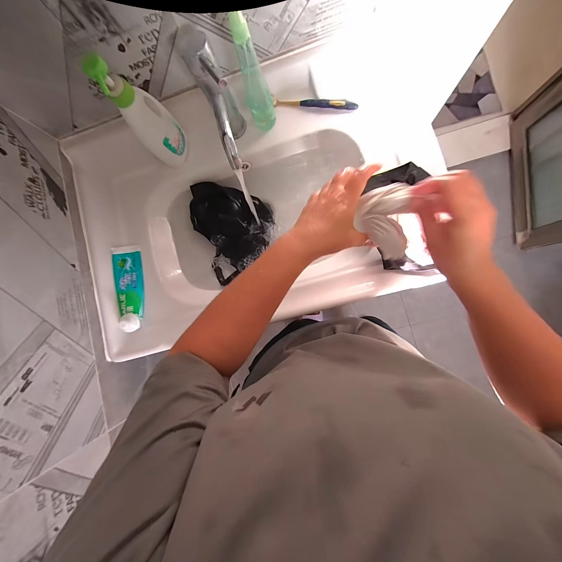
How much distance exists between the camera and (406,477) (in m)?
0.149

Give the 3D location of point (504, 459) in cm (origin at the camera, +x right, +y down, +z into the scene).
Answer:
(14.4, 11.4, 16.0)

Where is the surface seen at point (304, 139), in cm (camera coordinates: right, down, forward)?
(4.9, -30.0, 52.7)

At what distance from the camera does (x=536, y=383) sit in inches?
10.34

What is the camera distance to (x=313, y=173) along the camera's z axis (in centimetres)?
58.0

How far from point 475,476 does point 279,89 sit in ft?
2.151

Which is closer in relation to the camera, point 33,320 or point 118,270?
point 33,320

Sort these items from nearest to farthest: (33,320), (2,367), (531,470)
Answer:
1. (531,470)
2. (2,367)
3. (33,320)

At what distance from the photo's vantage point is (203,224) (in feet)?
1.837

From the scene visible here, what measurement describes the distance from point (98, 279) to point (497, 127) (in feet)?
5.838

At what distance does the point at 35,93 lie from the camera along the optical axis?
422 mm

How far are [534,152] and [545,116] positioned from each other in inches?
5.25

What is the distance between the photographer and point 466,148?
1.289m

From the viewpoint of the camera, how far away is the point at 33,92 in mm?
419

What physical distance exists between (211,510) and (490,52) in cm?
279.1

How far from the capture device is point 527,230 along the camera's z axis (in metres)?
1.101

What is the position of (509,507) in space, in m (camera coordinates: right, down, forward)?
(0.127, 0.125, 0.138)

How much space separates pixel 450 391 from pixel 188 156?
0.588 metres

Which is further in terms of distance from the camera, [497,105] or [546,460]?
[497,105]

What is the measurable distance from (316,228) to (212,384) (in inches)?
8.40

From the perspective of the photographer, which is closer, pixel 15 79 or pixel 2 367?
pixel 2 367

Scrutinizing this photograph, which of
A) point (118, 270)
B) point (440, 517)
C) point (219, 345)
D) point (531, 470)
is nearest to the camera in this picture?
point (440, 517)

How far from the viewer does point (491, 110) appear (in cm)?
122.0
